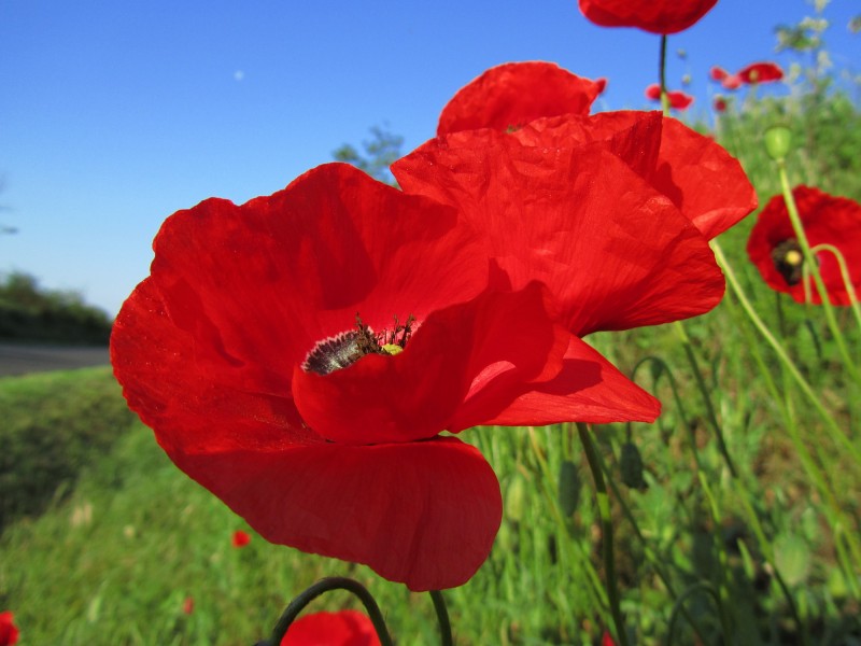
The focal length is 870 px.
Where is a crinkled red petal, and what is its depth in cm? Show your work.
Pixel: (309, 267)
Endpoints: (160, 293), (474, 241)
Span in the image = √((474 − 160)² + (293 − 241)²) = 318 px
True span ≈ 5.0 cm
Distance from the camera = focal length × true span / span in the image = 870 × 5.0 / 318 = 13.7 cm
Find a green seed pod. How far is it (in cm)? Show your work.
Pixel: (568, 487)
Endpoints: (568, 460), (569, 515)
Span in the image = √((569 − 568)² + (515 − 460)²) = 55 px
True span ≈ 1.4 cm
Distance from the camera = focal length × true span / span in the image = 870 × 1.4 / 55 = 22.1 cm
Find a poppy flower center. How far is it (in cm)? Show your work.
Pixel: (356, 346)
Endpoints: (302, 363), (412, 327)
Span in the image = √((412 − 302)² + (363 − 327)²) = 116 px
True span ≈ 2.0 cm
Distance from the camera = focal length × true span / span in the image = 870 × 2.0 / 116 = 15.0 cm
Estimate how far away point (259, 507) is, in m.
0.113
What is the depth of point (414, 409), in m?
0.121
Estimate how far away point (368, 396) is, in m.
0.118
